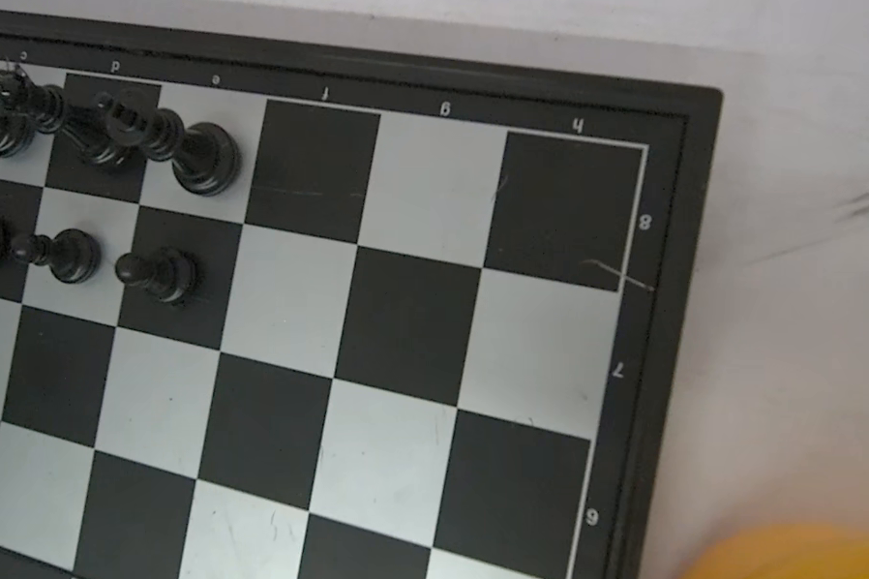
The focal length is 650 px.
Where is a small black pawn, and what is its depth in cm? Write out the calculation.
Pixel: (162, 275)
Opposite edges: (122, 255), (195, 286)
Size in pixels = sqrt((195 - 122)^2 + (286 - 255)^2) = 79 px
Actual size ≈ 2.3 cm
Distance from the camera = focal length * actual size / size in pixels = 650 * 2.3 / 79 = 18.9 cm
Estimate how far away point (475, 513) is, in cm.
17.1
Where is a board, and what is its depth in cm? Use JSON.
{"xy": [58, 501], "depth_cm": 20.1}
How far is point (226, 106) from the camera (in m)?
0.194
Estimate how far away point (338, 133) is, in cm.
18.6
